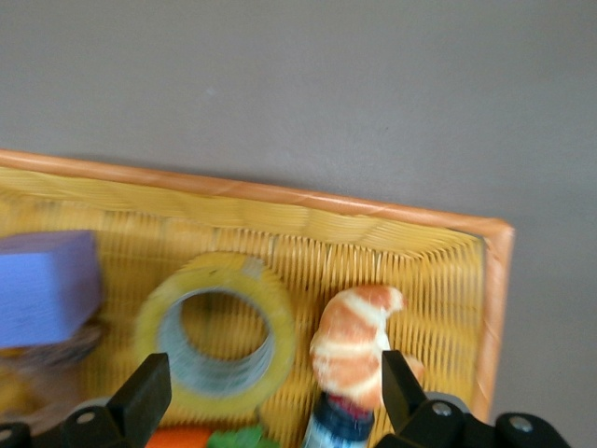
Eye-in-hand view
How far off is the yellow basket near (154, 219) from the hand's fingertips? 16.5 cm.
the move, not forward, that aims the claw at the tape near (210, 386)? 5.5 cm to the left and 7.0 cm down.
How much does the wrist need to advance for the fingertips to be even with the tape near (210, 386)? 9.3 cm.
